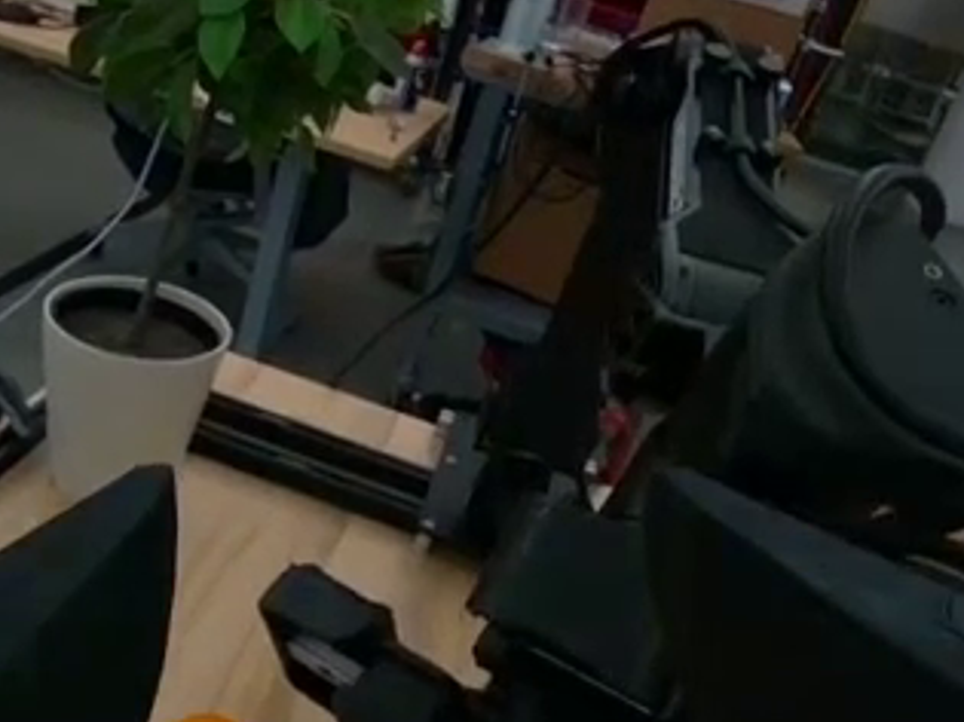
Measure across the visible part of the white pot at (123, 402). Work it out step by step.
Actual size ≈ 11.3 cm
Edge pixels: (47, 387), (209, 387)
Size in pixels = 209 − 47 = 162 px
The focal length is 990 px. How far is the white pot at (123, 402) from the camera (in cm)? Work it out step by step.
Distance from the camera = focal length × actual size / size in pixels = 990 × 11.3 / 162 = 69.1 cm
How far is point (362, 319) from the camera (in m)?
3.259
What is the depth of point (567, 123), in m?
2.591
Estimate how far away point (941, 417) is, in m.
0.225
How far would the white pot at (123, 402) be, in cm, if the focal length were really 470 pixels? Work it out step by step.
Distance from the camera = focal length × actual size / size in pixels = 470 × 11.3 / 162 = 32.8 cm
